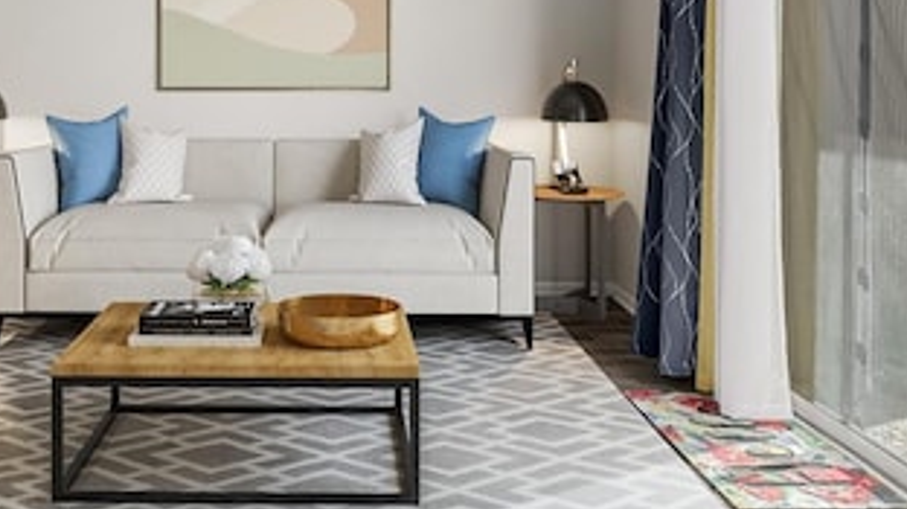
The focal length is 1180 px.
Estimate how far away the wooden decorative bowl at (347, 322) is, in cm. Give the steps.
Edges: (277, 321), (403, 321)
Real size: about 34.8 cm
Size in pixels = 403 - 277 = 126 px
Depth = focal length * real size / size in pixels = 1180 * 34.8 / 126 = 325.9 cm
